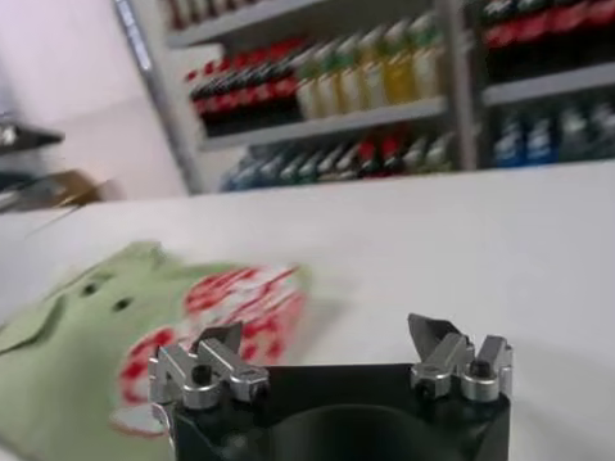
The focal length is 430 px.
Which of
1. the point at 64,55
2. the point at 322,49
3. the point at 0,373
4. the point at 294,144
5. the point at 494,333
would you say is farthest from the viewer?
the point at 64,55

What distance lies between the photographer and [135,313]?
402mm

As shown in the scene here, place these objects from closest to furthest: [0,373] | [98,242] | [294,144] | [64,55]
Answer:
[0,373], [98,242], [294,144], [64,55]

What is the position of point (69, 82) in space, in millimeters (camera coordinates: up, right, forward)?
(881, -1420, 2568)

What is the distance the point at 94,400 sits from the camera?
311 millimetres

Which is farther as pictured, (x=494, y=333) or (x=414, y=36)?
(x=414, y=36)

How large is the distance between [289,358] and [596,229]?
0.254 m

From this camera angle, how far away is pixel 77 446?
0.895 feet

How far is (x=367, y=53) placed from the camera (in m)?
1.179

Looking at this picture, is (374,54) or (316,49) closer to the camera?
(374,54)

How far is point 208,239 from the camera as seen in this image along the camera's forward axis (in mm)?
519

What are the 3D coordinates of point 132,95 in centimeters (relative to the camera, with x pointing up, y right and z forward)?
(75.8, -98.3, 241.7)

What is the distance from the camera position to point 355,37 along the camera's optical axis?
48.29 inches

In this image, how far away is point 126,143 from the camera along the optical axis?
2.618 meters

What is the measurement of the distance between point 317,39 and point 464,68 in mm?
639

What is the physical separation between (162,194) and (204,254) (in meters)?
2.387

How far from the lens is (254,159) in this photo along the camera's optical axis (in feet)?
5.736

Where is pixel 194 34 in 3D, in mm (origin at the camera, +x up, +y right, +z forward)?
(636, -366, 1389)

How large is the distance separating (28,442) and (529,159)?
1.174 meters

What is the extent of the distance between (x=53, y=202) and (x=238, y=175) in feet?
6.291

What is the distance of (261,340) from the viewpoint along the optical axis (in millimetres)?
312

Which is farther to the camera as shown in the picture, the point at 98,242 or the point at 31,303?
the point at 98,242

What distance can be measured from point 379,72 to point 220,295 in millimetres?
985
